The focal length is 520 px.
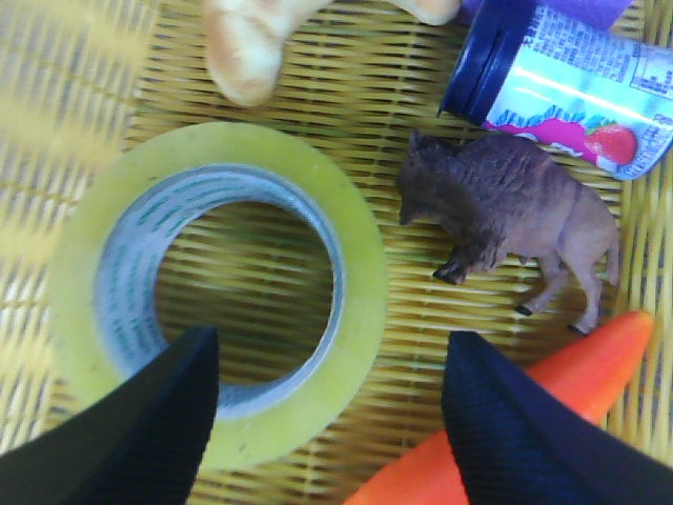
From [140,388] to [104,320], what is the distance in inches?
3.90

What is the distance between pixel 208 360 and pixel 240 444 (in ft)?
0.232

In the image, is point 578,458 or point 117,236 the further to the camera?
point 117,236

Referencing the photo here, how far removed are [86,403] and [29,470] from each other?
0.383 feet

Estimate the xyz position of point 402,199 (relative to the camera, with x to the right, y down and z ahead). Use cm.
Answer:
(2.8, -1.7, 21.3)

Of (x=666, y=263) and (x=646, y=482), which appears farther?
(x=666, y=263)

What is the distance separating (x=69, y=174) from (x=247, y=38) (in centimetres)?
8.7

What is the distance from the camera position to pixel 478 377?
0.315 ft

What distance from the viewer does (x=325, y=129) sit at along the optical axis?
0.227 m

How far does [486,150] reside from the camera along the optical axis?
19.9cm

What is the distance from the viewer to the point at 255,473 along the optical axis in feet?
0.684

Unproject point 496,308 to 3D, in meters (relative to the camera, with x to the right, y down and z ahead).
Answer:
(0.067, 0.028, 0.214)

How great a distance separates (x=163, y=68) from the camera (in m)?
0.229

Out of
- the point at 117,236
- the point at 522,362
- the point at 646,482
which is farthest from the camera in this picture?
the point at 522,362

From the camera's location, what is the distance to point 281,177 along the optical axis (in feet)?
0.584

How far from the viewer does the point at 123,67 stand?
0.220 meters

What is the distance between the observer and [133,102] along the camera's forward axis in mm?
226
